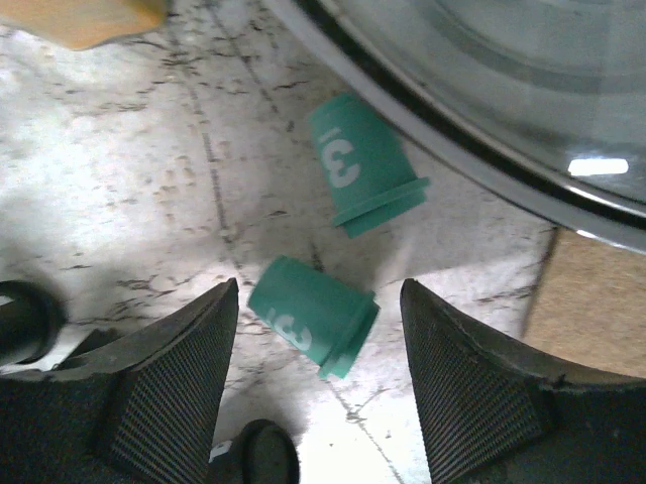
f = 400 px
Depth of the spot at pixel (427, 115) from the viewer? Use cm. 7.1 cm
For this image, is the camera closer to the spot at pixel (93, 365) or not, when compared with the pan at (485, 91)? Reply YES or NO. YES
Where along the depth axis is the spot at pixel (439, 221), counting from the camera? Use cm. 15.6 cm
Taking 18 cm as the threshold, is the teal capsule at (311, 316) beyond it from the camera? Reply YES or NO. NO
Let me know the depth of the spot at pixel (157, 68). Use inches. 5.9 in
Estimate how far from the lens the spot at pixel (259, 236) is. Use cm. 16.1 cm
